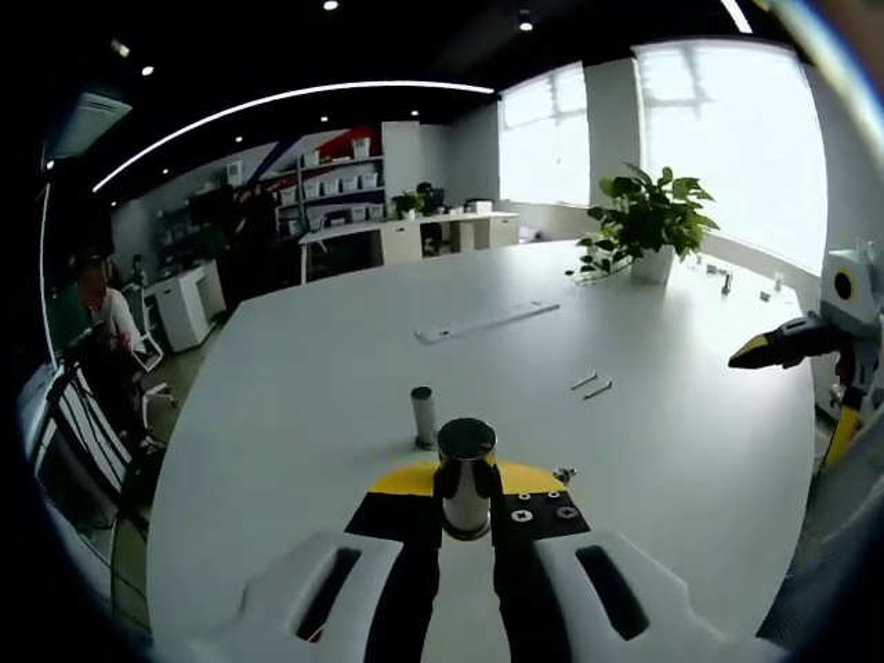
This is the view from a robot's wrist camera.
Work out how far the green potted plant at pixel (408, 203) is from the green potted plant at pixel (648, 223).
Around 295.4 centimeters.
